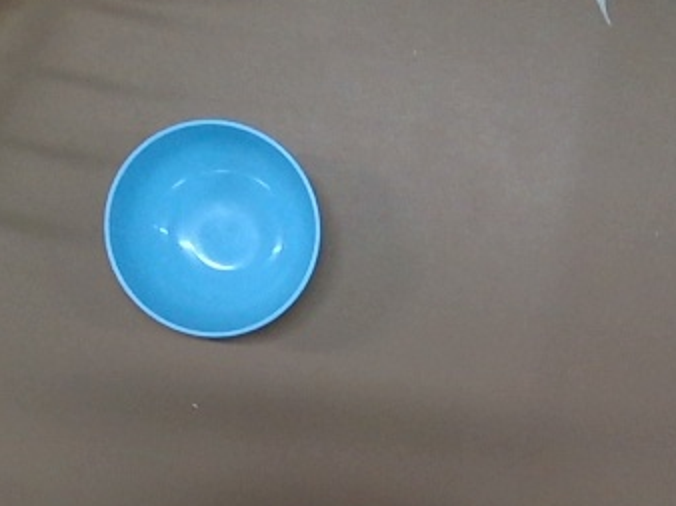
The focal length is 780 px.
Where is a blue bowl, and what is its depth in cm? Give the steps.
Location: (213, 223)
Endpoints: (212, 121), (212, 337)
Size in the image = 337 - 121 = 216 px
Real size ≈ 13.6 cm
Depth = focal length · real size / size in the image = 780 · 13.6 / 216 = 49.1 cm
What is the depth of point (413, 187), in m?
0.530
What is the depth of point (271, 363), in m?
0.543
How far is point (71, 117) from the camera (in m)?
0.520
